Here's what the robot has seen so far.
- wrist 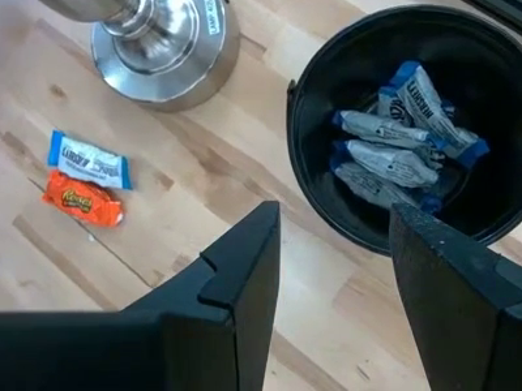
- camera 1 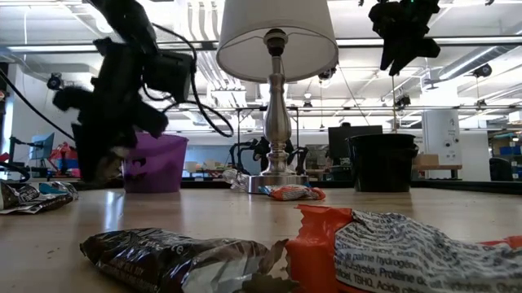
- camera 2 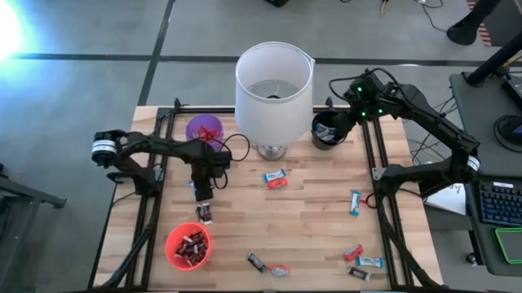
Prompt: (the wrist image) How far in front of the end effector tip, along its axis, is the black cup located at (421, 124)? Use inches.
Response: Approximately 8.1 in

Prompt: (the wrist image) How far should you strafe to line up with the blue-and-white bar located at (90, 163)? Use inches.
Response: 8.0 in to the left

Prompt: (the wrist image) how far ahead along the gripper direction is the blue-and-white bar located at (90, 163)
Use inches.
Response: Approximately 10.0 in

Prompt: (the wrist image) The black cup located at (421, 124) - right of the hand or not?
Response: Yep

